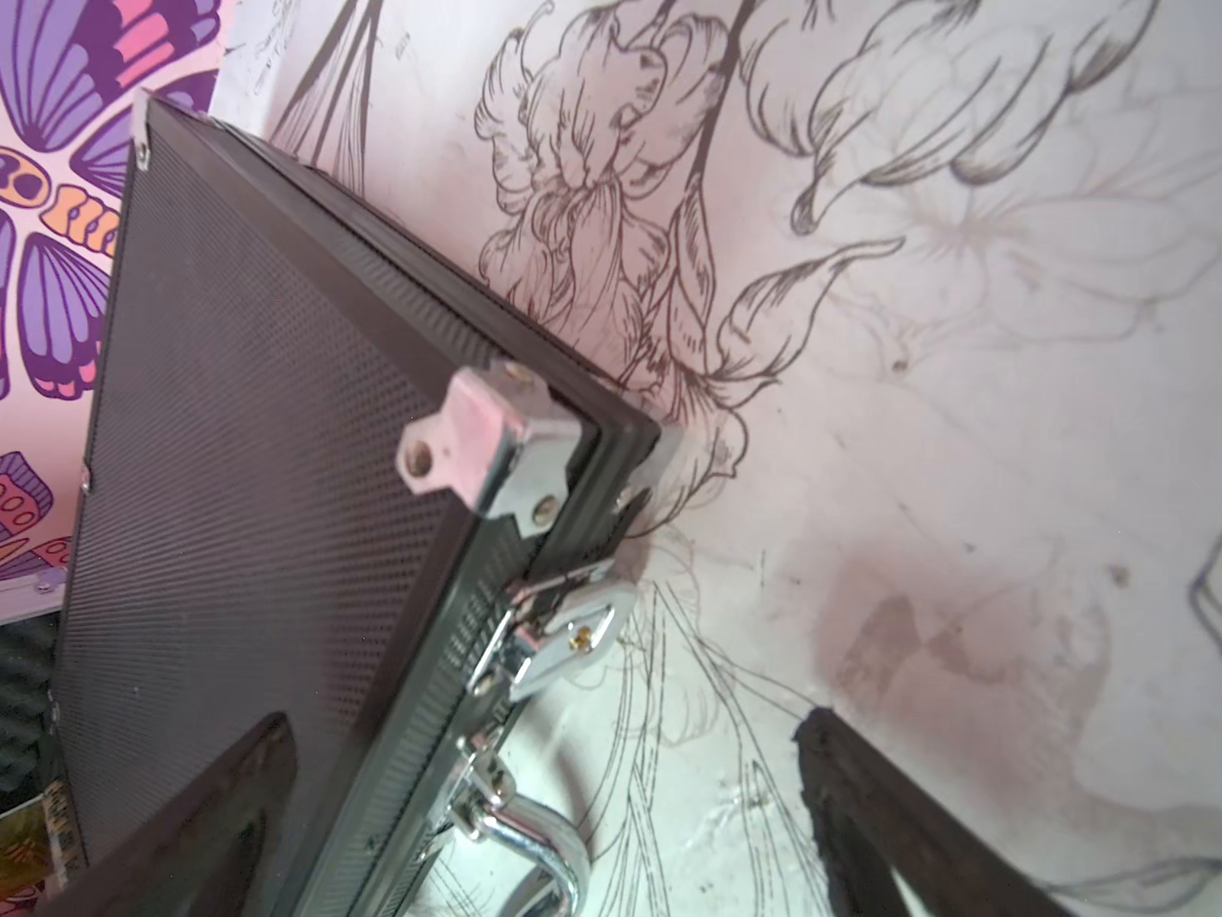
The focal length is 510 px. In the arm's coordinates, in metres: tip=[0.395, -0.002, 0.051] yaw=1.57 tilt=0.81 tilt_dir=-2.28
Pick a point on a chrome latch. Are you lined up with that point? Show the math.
Chrome latch: pixel (564, 634)
Spot straight below the gripper: (654, 671)
Offset right in the picture: about -0.006 m
Offset up in the picture: about 0.015 m
Picture right, in the arm's axes = (cos(yaw), sin(yaw)) = (cos(1.57), sin(1.57)) = (0.001, 1.000)
Picture up, in the arm's axes = (-sin(yaw), cos(yaw)) = (-1.000, 0.001)
Move = offset right * picture right + offset up * picture up = -0.006 * (0.001, 1.000) + 0.015 * (-1.000, 0.001) = (-0.015, -0.006) m
New position = tip + move = (0.395, -0.002) + (-0.015, -0.006) = (0.380, -0.008) m
Distance to move = sqrt((-0.015)^2 + (-0.006)^2) = 0.016 m
Lined up (within 0.02 m)? 0.016 < 0.02, so yes
